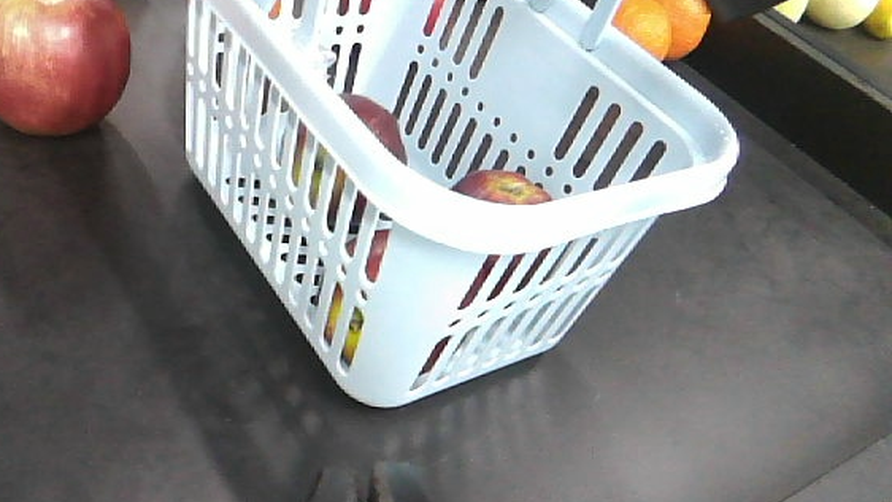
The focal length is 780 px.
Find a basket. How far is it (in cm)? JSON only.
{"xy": [418, 286], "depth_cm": 31.6}
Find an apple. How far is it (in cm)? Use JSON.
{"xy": [40, 40], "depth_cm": 42.5}
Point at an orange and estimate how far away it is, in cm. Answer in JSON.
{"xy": [686, 3], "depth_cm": 73.0}
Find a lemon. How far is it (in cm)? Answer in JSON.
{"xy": [840, 3], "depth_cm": 87.2}
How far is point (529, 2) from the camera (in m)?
0.434
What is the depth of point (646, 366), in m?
0.471
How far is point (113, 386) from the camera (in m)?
0.367
